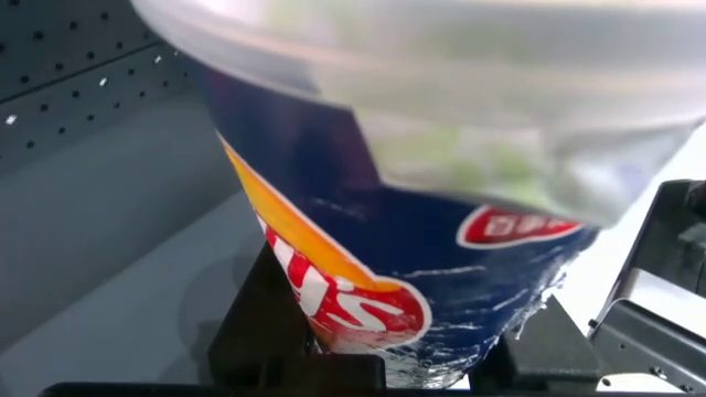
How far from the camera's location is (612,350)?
1.293ft

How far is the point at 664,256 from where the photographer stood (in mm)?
423

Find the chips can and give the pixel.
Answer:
(364,288)
